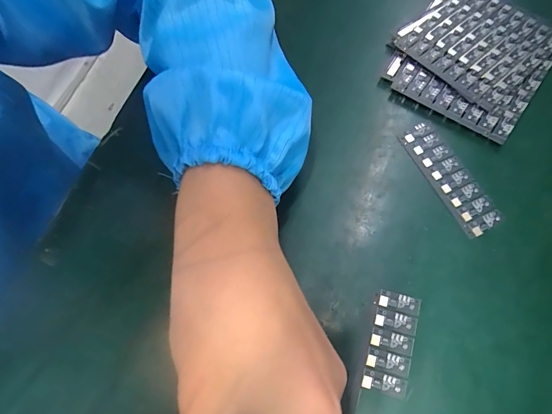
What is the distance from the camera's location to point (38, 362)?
243mm

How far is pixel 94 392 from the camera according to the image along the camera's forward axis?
235mm

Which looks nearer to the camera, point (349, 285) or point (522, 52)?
point (349, 285)

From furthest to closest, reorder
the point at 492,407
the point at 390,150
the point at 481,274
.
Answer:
the point at 390,150 > the point at 481,274 > the point at 492,407

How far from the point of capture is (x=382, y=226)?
0.24 m

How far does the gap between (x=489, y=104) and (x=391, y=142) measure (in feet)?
0.27

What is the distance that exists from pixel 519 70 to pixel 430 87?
0.231 feet

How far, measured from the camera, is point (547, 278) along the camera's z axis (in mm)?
215

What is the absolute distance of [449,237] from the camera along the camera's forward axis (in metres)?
0.23

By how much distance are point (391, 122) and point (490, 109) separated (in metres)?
0.07

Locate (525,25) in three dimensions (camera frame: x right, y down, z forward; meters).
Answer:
(0.211, -0.154, 0.273)

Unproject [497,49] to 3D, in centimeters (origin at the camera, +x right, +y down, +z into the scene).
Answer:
(18.3, -13.0, 26.9)

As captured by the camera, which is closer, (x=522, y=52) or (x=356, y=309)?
(x=356, y=309)

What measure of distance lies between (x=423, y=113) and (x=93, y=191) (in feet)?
0.88

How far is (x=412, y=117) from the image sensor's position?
27.2 cm

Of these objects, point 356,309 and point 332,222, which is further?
point 332,222

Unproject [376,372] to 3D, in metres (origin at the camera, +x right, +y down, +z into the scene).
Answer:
(0.062, 0.100, 0.205)

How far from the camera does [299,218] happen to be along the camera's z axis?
0.25 metres

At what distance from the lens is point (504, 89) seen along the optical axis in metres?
0.25

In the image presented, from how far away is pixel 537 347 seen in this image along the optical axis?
0.656 ft

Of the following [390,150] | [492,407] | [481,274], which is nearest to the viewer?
[492,407]

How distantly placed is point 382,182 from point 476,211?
69 mm

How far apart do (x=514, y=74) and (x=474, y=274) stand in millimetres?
163
